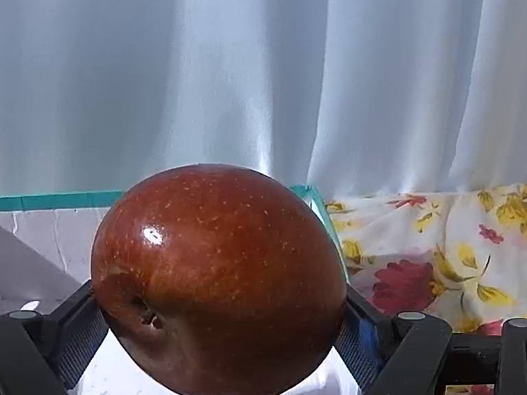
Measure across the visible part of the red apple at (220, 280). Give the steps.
True size ≈ 5.4 cm
Edge pixels: (120, 341), (320, 222)
Apparent size = √((320 - 120)² + (341 - 222)²) = 233 px
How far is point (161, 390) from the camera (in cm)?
33.2
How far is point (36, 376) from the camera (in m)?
0.071
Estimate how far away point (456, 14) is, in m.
0.428
